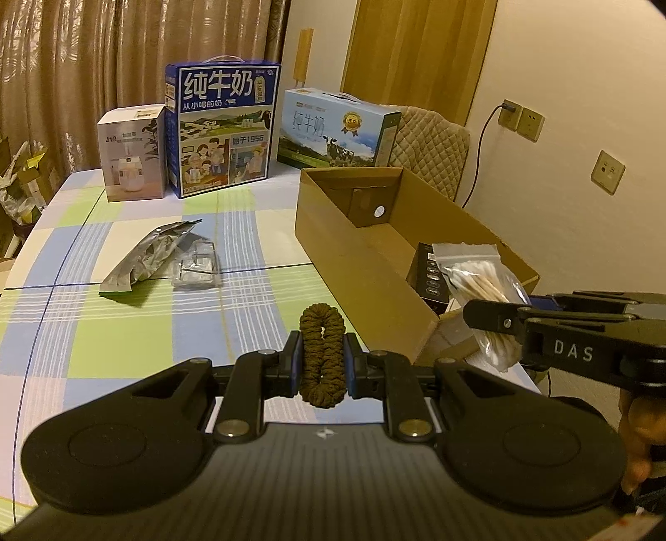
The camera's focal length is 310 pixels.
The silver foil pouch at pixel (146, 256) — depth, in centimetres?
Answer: Looking through the camera, the silver foil pouch at pixel (146, 256) is about 40.1 centimetres away.
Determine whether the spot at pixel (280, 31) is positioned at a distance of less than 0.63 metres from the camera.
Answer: No
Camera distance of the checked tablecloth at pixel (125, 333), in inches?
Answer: The checked tablecloth at pixel (125, 333) appears at a camera distance of 13.3 inches.
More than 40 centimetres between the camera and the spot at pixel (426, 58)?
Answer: Yes
